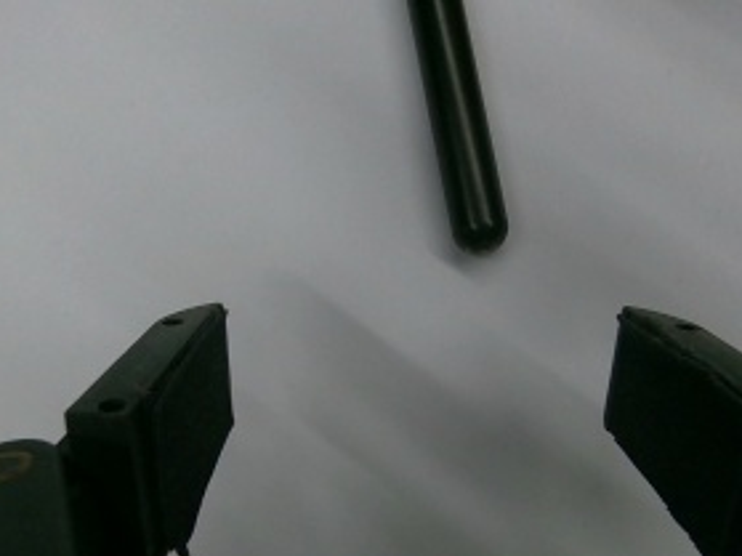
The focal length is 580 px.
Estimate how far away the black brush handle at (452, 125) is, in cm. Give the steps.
Physical size ≈ 1.1 cm
Endpoints: (434, 129), (486, 118)
Size in pixels = √((486 - 434)² + (129 - 118)²) = 53 px
Distance = focal length · physical size / size in pixels = 580 · 1.1 / 53 = 12.0 cm
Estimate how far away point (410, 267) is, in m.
0.129
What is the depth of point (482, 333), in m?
0.127
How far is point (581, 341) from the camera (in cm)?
12.6
